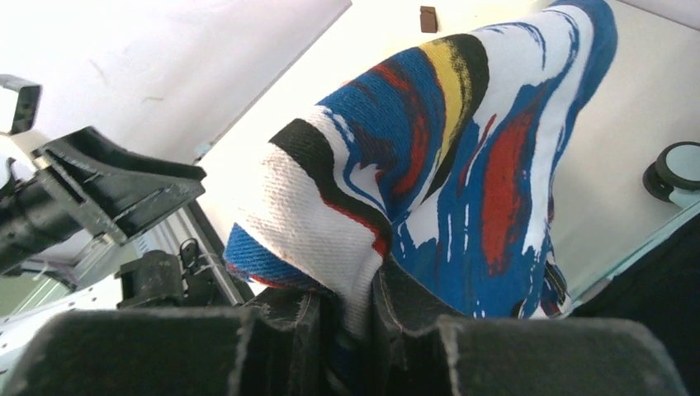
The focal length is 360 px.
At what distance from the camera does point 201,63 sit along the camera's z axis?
2.174 feet

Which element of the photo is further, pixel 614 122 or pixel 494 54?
pixel 614 122

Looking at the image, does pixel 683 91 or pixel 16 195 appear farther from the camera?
pixel 683 91

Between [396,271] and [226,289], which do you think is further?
[226,289]

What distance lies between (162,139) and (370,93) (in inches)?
28.90

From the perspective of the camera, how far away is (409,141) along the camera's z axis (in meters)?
0.11

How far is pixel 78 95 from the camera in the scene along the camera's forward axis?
57.4cm

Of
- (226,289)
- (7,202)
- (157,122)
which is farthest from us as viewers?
(157,122)

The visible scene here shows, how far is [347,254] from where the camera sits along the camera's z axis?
0.09 m

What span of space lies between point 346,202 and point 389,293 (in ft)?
0.09

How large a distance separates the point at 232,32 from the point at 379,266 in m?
0.69

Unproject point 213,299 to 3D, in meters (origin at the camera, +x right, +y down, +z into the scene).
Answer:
(-0.231, 0.168, 0.586)

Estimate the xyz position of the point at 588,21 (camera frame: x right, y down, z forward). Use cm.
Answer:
(11.1, -8.3, 16.6)

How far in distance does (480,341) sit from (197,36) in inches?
28.43

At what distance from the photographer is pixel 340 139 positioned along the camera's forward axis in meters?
0.10

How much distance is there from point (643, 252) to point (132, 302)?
0.58 meters

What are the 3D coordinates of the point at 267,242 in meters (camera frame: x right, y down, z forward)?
(-0.021, 0.011, 0.087)

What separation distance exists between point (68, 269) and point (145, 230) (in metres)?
0.63

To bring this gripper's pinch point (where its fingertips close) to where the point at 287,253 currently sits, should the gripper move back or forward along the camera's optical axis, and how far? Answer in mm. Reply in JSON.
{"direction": "back", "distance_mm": 62}

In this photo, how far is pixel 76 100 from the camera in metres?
0.58

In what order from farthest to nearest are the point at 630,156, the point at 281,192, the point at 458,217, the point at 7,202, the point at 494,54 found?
the point at 630,156 > the point at 7,202 > the point at 458,217 > the point at 494,54 > the point at 281,192

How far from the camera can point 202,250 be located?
0.64 m

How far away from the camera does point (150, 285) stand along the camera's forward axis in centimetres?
48.4

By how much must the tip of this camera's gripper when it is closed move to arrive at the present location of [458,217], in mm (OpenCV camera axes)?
(50, -8, 14)

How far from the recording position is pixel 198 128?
0.75m

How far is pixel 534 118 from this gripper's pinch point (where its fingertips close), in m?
0.10

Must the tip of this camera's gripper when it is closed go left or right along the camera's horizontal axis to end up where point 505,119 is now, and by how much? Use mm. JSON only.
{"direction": "right", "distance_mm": 69}
